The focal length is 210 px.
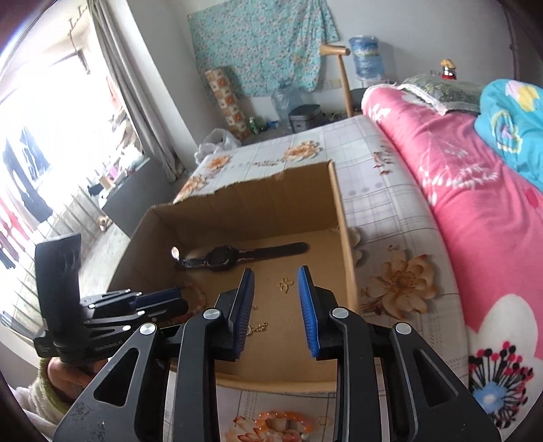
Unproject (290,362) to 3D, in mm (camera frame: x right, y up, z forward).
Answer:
(14, -154, 195)

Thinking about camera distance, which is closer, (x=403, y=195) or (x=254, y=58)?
(x=403, y=195)

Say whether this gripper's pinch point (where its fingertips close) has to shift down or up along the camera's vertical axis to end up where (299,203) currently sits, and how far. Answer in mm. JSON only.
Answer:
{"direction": "up", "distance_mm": 63}

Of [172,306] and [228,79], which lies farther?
[228,79]

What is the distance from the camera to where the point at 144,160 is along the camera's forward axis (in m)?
1.404

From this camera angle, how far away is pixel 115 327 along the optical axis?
0.117 m

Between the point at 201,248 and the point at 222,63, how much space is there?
1.997 meters

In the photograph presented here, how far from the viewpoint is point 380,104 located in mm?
502

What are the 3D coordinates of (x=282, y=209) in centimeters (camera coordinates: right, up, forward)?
(0.6, 1.9, 27.9)

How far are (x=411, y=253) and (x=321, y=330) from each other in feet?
0.680

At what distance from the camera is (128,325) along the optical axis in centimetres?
12.5

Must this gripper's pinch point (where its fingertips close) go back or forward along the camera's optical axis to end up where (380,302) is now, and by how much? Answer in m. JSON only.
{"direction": "forward", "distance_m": 0.075}

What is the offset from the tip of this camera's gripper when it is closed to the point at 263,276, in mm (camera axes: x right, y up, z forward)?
(-20, -37, 157)

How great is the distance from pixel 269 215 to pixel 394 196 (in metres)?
0.196

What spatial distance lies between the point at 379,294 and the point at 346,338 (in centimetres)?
17.7

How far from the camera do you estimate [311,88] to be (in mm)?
1597

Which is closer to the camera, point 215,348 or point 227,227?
point 215,348

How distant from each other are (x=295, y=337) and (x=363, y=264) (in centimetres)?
12.3

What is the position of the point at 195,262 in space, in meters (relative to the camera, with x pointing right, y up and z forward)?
(-0.144, -0.068, 0.341)

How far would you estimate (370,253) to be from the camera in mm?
252

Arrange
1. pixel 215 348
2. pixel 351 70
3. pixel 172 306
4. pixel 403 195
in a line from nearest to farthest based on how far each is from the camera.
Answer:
pixel 215 348, pixel 172 306, pixel 403 195, pixel 351 70

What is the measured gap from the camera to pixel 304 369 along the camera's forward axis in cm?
18.6

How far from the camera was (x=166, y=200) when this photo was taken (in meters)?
1.595

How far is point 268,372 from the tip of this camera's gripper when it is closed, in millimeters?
146

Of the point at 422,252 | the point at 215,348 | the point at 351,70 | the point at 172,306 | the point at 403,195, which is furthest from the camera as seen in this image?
the point at 351,70

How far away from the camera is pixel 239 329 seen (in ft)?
0.249

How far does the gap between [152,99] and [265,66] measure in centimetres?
105.6
